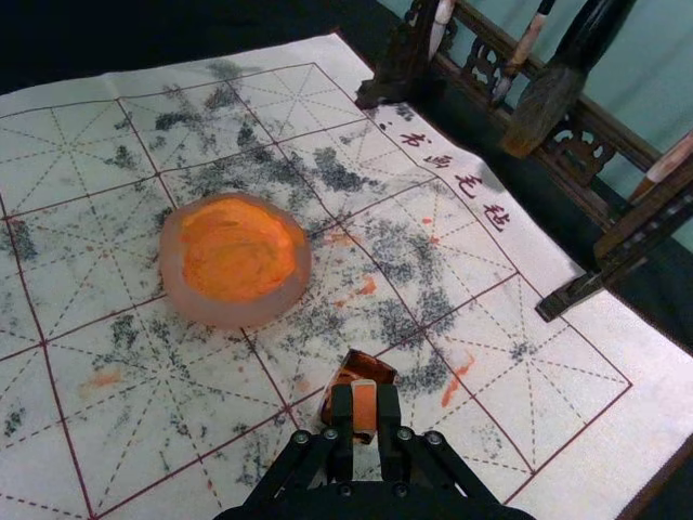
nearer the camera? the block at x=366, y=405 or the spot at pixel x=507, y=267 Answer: the block at x=366, y=405
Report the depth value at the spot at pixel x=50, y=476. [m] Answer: 0.20 m
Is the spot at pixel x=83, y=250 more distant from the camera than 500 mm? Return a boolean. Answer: false
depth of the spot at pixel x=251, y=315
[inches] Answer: 10 in
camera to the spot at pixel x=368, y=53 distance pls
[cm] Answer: 47 cm
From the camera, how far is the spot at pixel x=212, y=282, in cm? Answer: 26 cm
